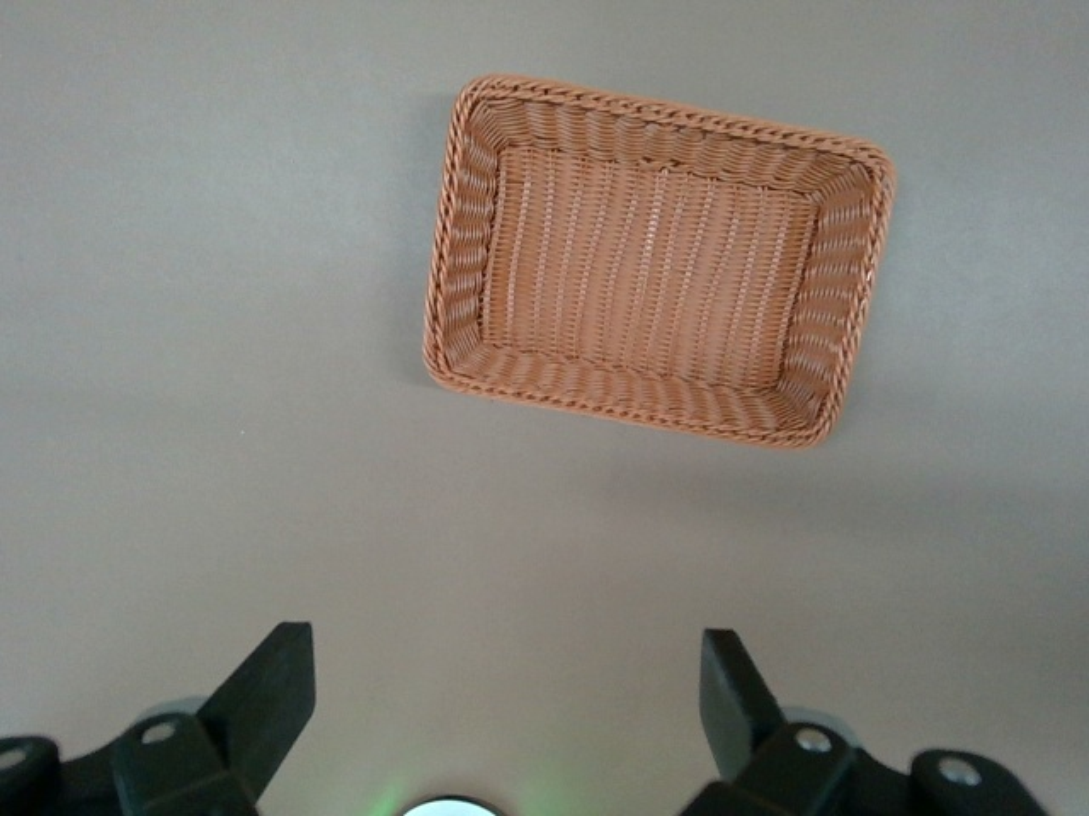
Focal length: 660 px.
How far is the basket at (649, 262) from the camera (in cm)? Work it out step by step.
Actual size ~ 34.2 cm
Edges: (438, 224), (868, 302)
Apparent size = sqrt((868 - 438)**2 + (302 - 224)**2) = 437 px
Depth = focal length * actual size / apparent size = 660 * 34.2 / 437 = 51.7 cm
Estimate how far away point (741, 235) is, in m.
0.566
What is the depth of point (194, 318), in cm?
59.3
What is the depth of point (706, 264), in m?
0.572
